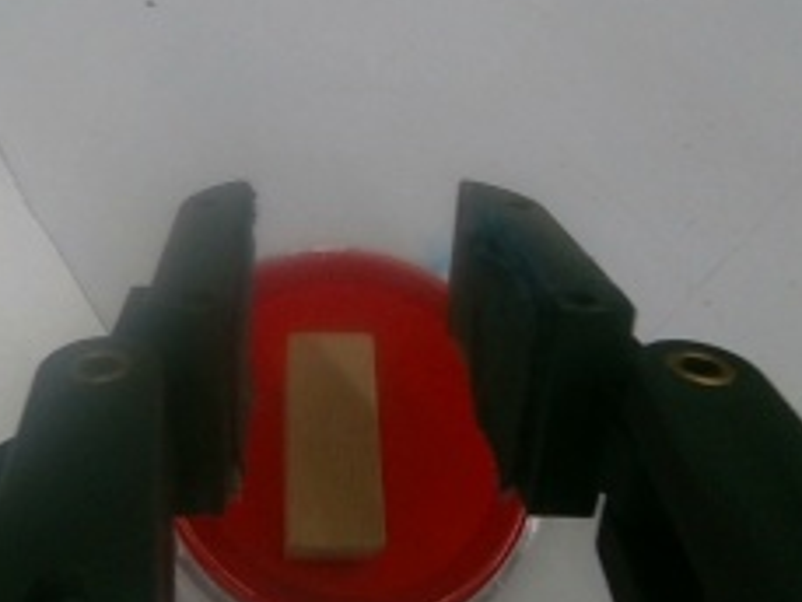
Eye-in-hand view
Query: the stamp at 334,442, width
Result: Approximately 0.6 inches.
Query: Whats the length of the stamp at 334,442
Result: Somewhere around 1.4 inches.
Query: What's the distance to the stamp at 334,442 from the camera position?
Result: Close to 4.8 inches.
